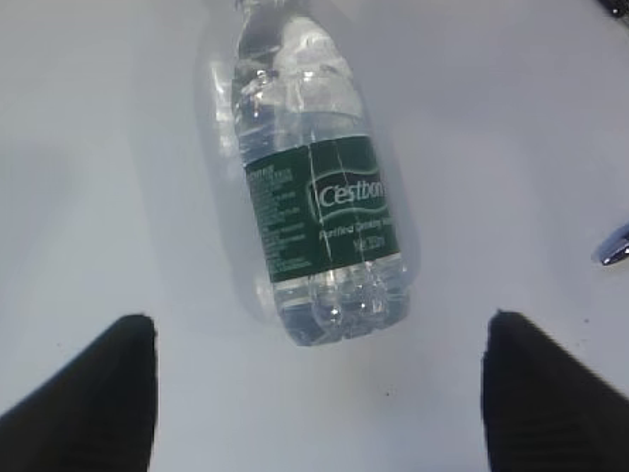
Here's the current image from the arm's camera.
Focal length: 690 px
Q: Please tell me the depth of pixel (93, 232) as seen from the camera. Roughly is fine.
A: ~33 centimetres
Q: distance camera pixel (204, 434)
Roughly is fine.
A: ~34 centimetres
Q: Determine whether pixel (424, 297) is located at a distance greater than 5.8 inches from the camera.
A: yes
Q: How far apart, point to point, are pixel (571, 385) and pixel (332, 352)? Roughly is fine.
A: ~25 centimetres
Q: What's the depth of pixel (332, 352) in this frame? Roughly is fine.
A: ~34 centimetres
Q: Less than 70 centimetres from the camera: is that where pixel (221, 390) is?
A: yes
